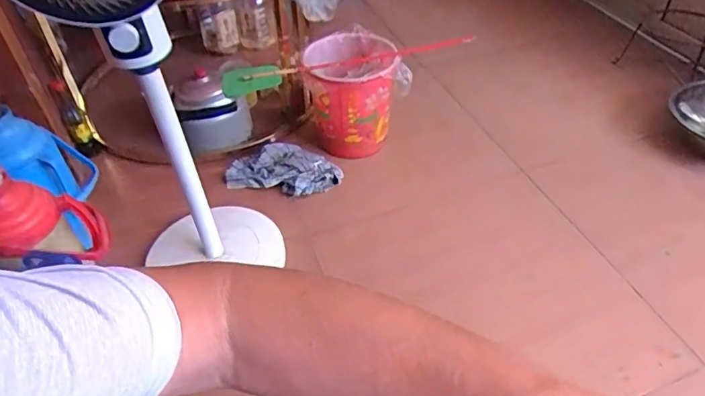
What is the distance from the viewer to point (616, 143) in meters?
1.440

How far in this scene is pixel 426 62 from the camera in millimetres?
1554

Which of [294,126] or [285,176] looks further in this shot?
[294,126]

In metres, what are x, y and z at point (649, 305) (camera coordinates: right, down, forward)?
(0.609, 0.220, 1.061)

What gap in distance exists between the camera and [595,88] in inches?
64.30

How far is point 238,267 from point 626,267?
105.2 centimetres

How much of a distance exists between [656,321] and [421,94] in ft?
2.867

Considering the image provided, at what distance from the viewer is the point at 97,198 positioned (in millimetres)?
1300

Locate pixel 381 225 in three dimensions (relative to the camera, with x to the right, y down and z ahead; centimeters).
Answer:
(7.0, 6.8, 127.1)

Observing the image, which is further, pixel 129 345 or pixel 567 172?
pixel 567 172

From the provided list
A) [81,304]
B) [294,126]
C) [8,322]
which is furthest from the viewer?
[294,126]

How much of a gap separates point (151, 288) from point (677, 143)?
5.065ft

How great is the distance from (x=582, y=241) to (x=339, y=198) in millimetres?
577

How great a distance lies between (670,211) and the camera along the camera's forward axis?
125.8cm

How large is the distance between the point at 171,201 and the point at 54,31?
1.486 feet

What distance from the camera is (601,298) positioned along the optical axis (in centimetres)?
108.6

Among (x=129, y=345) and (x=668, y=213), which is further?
(x=668, y=213)

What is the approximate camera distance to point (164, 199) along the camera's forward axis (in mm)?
1279

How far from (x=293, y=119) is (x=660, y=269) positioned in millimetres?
981

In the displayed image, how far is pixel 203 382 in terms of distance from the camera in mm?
309

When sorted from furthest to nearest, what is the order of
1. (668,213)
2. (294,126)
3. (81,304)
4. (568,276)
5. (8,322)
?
(294,126), (668,213), (568,276), (81,304), (8,322)

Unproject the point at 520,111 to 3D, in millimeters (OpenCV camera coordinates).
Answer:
(493, -253, 1517)

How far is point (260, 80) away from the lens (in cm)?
117.6
